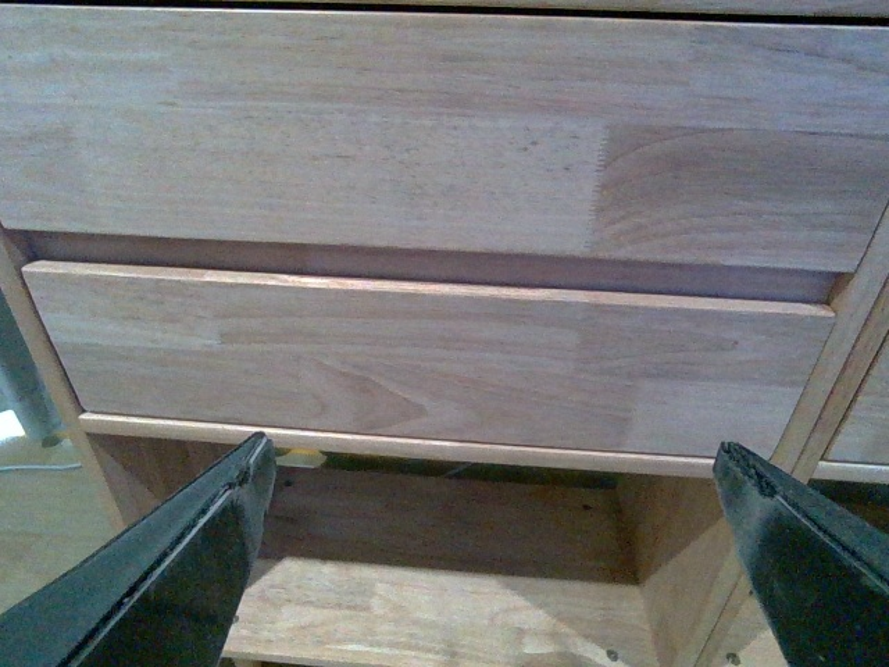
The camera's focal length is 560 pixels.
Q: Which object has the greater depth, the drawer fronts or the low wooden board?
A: I'd go with the low wooden board.
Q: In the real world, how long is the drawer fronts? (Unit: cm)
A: Estimated 54.3 centimetres.
